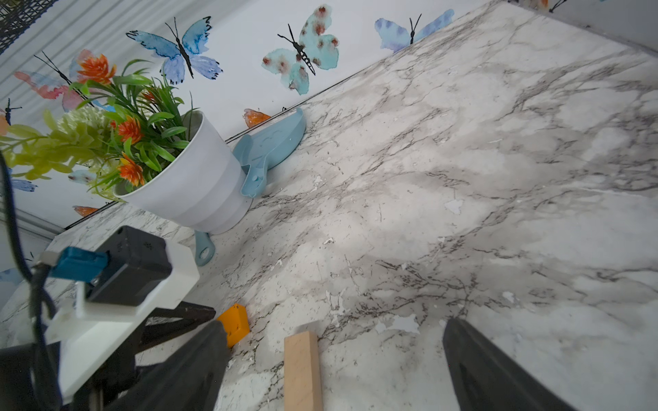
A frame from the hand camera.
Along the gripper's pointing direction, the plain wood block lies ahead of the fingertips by 42 millimeters.
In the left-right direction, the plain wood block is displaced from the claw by 22 millimeters left.
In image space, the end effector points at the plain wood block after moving down.
